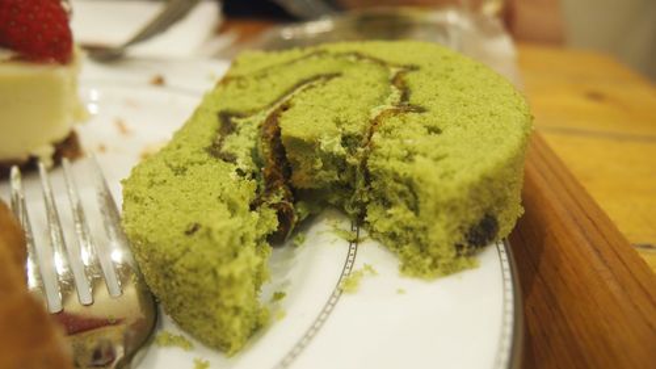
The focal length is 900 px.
the green sponge cake at (316, 156) estimated length: 3.4 inches
d(the fork tine at (33, 251), the green sponge cake at (316, 156)): 2.5 inches
depth of the green sponge cake at (316, 156): 7.6 inches
estimated depth of the fork tine at (33, 251): 7.5 inches
